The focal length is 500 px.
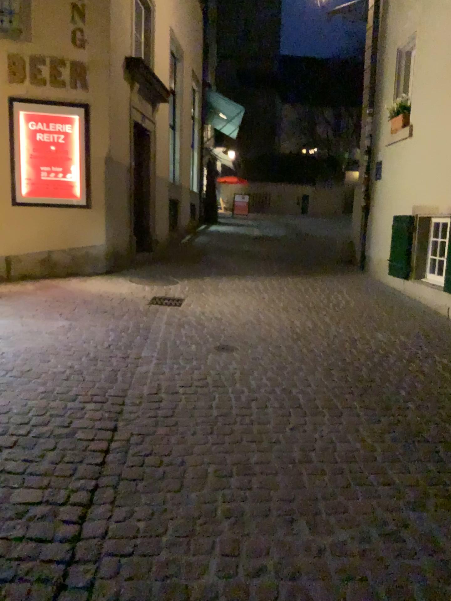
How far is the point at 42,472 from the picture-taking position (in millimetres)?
2234

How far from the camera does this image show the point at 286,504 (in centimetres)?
206

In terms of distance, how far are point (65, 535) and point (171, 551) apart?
1.32 feet

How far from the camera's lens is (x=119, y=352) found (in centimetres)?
385

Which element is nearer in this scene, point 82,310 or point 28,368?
point 28,368

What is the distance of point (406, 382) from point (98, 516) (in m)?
2.29

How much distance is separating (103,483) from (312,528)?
0.91m

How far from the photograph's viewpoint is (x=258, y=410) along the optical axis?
116 inches

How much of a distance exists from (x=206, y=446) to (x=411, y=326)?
9.95 feet

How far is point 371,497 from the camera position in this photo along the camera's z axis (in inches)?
83.3

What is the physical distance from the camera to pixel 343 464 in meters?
2.37

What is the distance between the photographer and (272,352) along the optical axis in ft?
13.1

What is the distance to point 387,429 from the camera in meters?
2.74

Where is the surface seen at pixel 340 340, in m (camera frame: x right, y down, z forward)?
(1.00, 0.40, 4.34)

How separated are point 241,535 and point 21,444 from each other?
3.96ft

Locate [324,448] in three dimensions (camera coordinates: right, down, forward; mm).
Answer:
(501, 778, 2525)

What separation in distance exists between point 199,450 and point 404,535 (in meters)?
1.01

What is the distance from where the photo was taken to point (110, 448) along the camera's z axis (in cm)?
248

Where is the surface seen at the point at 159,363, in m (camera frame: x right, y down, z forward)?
(-0.47, 0.51, 3.66)
